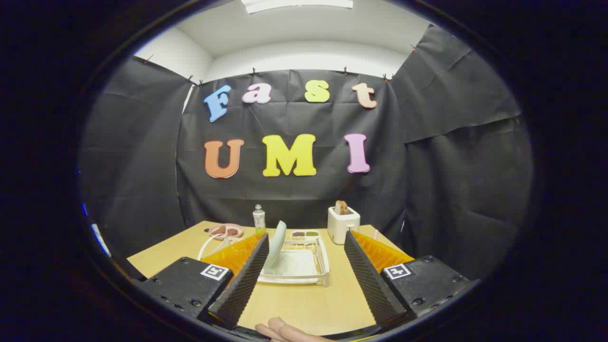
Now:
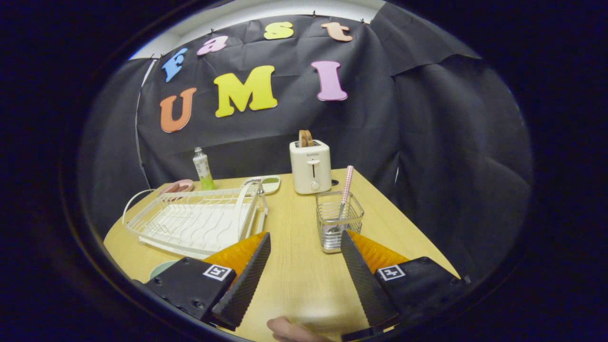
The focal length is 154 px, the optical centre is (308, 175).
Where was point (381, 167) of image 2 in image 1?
[390, 222]
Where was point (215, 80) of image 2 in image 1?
[264, 140]
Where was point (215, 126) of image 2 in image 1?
[261, 183]
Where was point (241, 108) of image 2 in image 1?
[286, 172]
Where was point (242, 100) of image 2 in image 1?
[288, 165]
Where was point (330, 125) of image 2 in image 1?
[355, 191]
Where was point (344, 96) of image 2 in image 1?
[367, 168]
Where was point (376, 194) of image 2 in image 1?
[387, 243]
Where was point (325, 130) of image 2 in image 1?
[350, 195]
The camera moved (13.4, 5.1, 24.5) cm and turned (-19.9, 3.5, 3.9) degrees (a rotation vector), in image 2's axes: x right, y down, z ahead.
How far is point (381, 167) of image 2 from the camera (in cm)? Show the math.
In image 1: (390, 222)
Lens distortion: too large to triangulate
Depth by eye ≈ 82.5 cm
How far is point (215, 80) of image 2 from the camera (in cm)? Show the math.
In image 1: (264, 140)
Lens distortion: too large to triangulate
Depth by eye ≈ 56.5 cm
